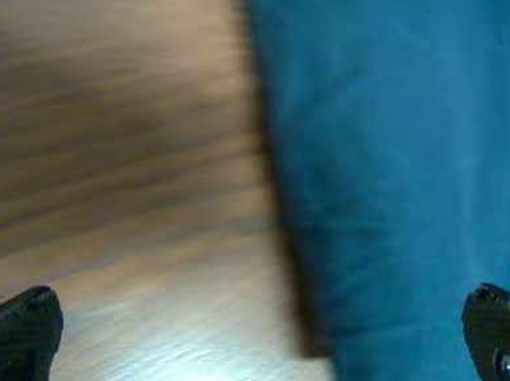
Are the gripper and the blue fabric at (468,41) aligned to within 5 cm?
Nope
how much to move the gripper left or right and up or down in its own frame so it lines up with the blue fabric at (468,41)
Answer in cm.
12.0 cm right and 2.2 cm up
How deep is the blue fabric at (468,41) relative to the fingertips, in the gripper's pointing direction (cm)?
Approx. 18.6 cm
